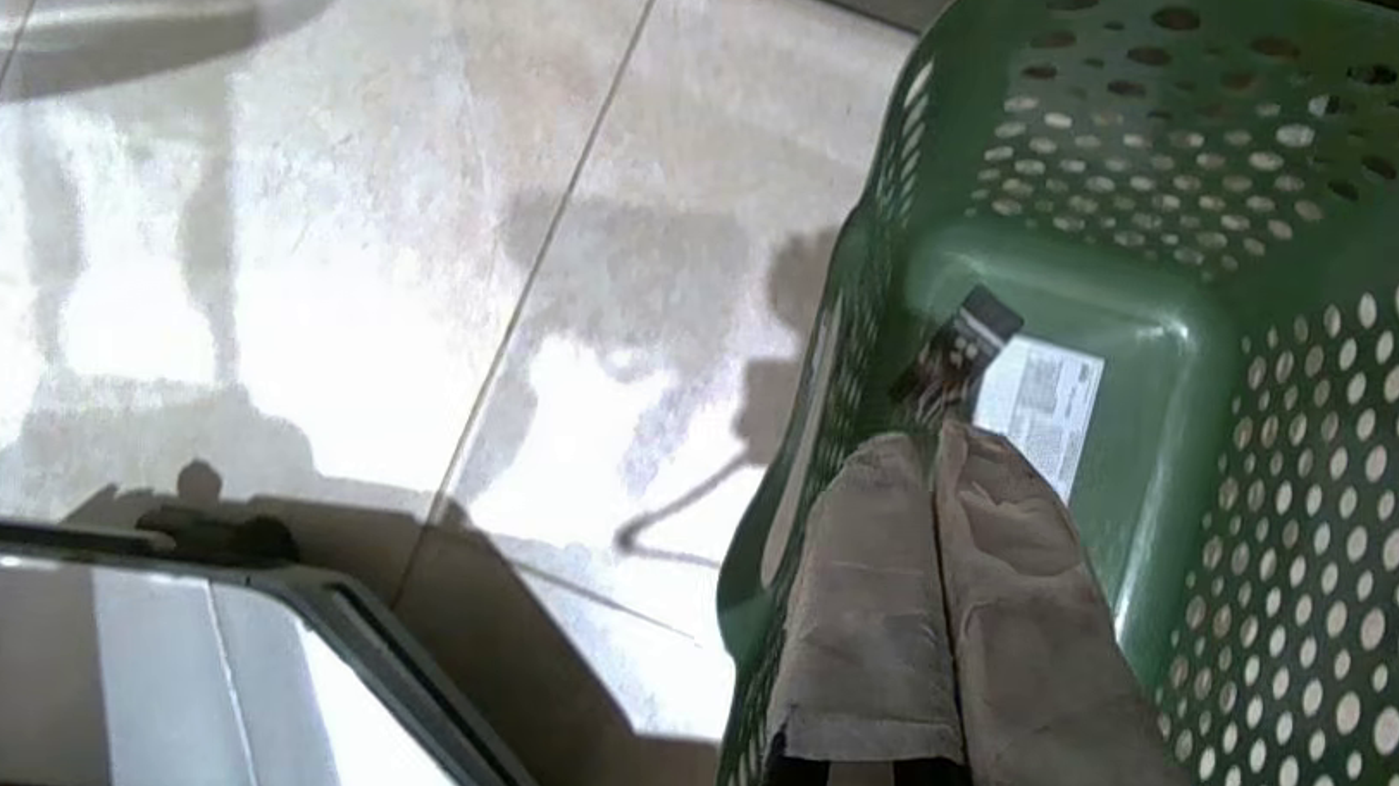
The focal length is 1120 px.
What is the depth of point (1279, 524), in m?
0.608
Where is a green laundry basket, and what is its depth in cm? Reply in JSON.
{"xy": [1280, 192], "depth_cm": 54.3}
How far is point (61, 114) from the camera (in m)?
0.678
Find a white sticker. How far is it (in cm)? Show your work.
Position in the image: (1043, 378)
Endpoints: (977, 400), (1086, 430)
Apparent size = sqrt((1086 - 977)^2 + (430 - 400)^2) = 113 px
Actual size: about 7.3 cm
Depth = focal length * actual size / apparent size = 1120 * 7.3 / 113 = 72.4 cm
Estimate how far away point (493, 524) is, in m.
0.696
